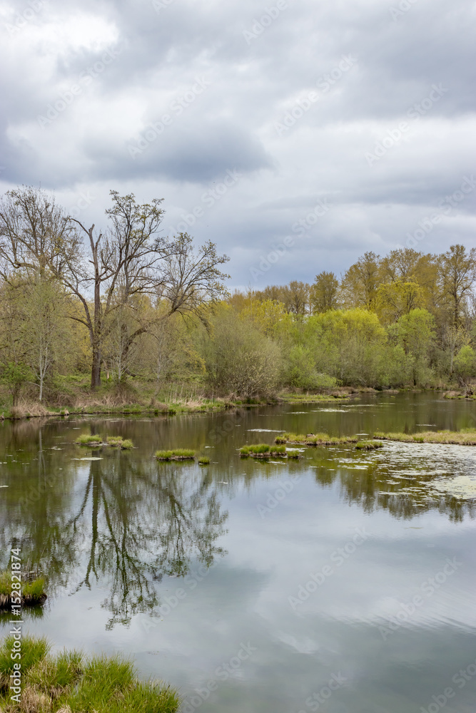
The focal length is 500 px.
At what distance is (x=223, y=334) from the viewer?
37.5m

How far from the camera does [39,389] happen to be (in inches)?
1137

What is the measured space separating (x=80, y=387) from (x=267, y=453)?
20.2m

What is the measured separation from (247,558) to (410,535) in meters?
3.16

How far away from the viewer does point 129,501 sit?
36.7 ft

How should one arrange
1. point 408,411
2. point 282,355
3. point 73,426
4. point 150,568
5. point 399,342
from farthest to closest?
point 399,342 > point 282,355 > point 408,411 > point 73,426 > point 150,568

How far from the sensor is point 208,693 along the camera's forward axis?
4.75m

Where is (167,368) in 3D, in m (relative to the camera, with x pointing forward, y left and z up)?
(34.19, 4.88, -0.86)

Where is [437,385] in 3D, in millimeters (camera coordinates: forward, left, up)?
(56688, -22881, -3310)

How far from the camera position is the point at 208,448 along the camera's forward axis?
18.3 metres

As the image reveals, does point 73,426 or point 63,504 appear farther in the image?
point 73,426

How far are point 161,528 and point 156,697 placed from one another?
515 cm

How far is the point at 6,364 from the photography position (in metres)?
27.1

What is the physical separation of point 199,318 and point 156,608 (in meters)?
29.4

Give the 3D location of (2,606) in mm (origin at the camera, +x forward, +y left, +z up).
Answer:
(6191, 2945, -3128)

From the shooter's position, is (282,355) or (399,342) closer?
(282,355)

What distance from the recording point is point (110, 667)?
15.5 ft

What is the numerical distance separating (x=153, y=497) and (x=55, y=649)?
639cm

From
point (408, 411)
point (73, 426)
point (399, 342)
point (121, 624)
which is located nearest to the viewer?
point (121, 624)

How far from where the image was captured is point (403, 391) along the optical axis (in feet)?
182

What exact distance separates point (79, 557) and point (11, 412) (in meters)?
21.0

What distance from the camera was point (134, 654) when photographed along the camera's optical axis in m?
5.33

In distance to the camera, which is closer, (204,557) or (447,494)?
(204,557)
